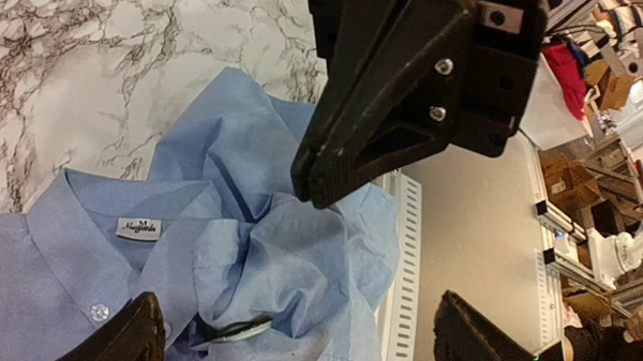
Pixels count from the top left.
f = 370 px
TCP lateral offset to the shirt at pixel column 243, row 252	3 centimeters left.
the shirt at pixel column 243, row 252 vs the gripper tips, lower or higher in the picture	Higher.
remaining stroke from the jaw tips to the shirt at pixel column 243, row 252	9 centimeters.
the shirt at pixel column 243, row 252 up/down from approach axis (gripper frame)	7 centimeters down.
